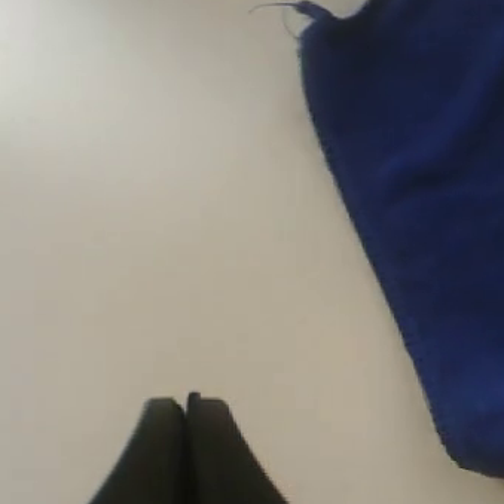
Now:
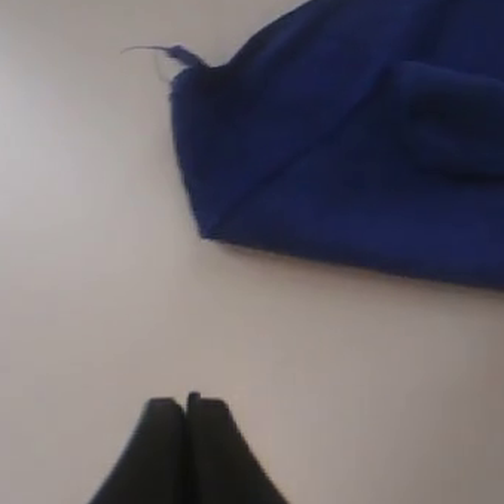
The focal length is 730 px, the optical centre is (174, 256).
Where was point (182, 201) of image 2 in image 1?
[315, 156]
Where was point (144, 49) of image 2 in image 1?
[272, 7]
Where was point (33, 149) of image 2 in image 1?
[162, 111]
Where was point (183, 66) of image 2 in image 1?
[311, 19]
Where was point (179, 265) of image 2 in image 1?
[314, 220]
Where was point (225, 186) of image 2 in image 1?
[360, 140]
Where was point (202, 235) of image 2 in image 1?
[338, 190]
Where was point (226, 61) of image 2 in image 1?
[355, 11]
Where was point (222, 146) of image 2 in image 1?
[356, 99]
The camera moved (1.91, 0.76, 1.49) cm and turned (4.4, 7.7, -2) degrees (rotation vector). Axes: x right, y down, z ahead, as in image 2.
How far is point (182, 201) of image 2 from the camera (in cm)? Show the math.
Match in image 1: (315, 156)
Lens distortion: small
With the camera's turn undone = (315, 156) rotated by (-4.4, -7.7, 2) degrees = (217, 217)
Disparity in x = 217 - 182 = 35 px
Pixels from centre = 217 - 174 = 43 px
Depth = (focal length · move right - pixels from centre · move ahead) / disparity = (730 · 1.91 - 43 · 1.49) / 35 = (1394.3 - 64.07) / 35 = 1330.23 / 35 = 38.0 cm
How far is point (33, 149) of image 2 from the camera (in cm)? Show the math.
Match in image 1: (162, 111)
Lens distortion: small
With the camera's turn undone = (162, 111) rotated by (-4.4, -7.7, 2) degrees = (68, 165)
Disparity in x = 68 - 33 = 35 px
Pixels from centre = 68 - 174 = -106 px
Depth = (focal length · move right - pixels from centre · move ahead) / disparity = (730 · 1.91 - (-106) · 1.49) / 35 = (1394.3 - (-157.94)) / 35 = 1552.24 / 35 = 44.3 cm
